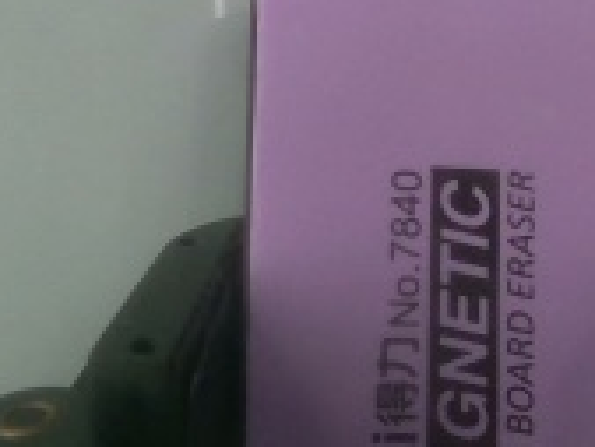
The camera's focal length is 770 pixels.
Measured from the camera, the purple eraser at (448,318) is 8 cm away.
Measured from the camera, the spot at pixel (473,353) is 8 cm away.
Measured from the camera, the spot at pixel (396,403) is 8 cm away.
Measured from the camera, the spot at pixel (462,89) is 8 cm away.
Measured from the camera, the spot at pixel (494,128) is 8 cm away.
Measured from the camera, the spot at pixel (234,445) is 8 cm away.
